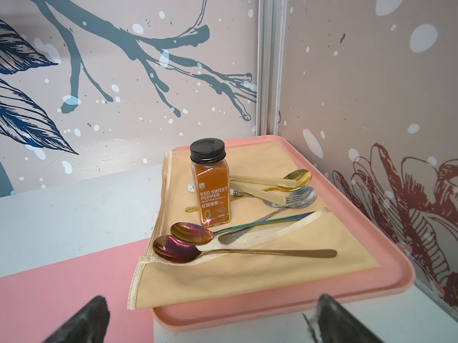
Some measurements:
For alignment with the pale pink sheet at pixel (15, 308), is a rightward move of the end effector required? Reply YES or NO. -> NO.
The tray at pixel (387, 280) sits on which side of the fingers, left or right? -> The answer is right.
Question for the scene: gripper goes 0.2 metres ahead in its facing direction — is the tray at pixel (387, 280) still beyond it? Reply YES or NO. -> NO.
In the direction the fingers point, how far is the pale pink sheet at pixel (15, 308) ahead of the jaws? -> 3.4 inches from the fingertips.
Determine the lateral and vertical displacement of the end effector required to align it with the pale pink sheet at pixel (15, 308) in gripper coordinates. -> Go 8.5 inches to the left and 4.9 inches down.
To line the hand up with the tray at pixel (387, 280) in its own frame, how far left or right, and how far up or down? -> To line the gripper up with the tray at pixel (387, 280) in its own frame, it should move 6.7 inches to the right and 3.4 inches down.
